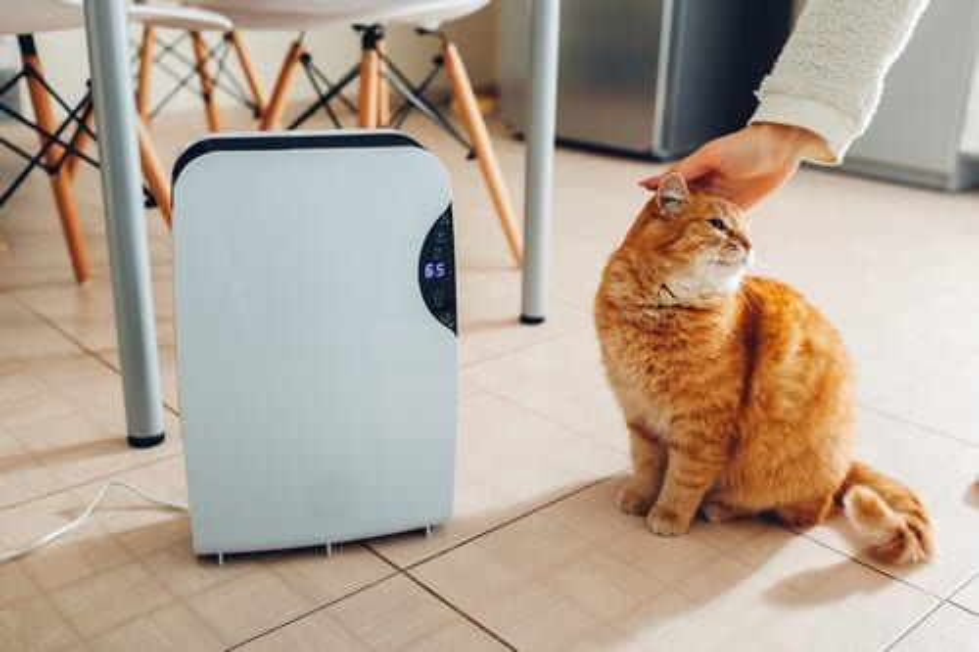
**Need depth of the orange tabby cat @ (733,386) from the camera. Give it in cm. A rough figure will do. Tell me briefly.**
The distance between the lens and the orange tabby cat @ (733,386) is 174cm.

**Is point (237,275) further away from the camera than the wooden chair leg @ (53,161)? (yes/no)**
no

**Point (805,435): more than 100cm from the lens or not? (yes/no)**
yes

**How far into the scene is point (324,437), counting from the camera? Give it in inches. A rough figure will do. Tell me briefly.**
The camera sees point (324,437) at a depth of 66in.

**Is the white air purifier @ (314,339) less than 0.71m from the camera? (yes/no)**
no

